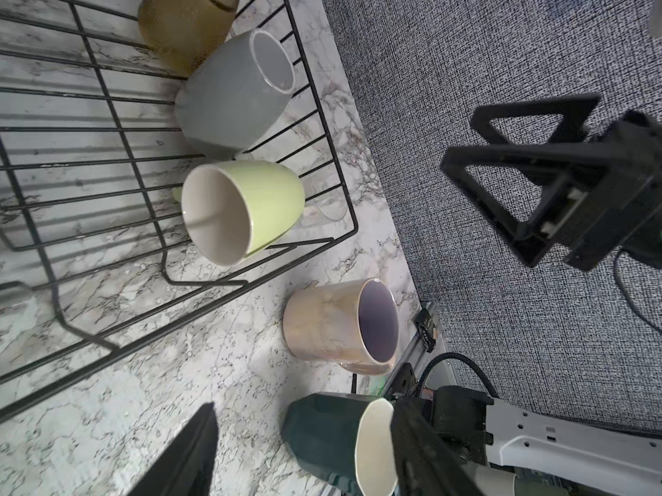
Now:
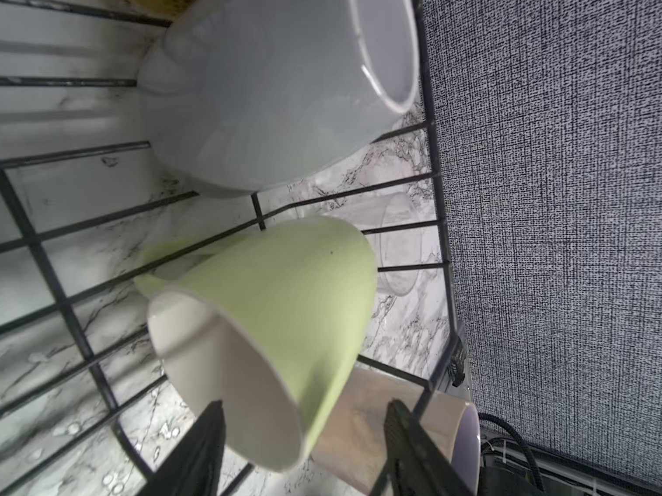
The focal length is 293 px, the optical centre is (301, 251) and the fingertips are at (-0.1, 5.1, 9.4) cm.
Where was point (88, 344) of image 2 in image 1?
[153, 210]
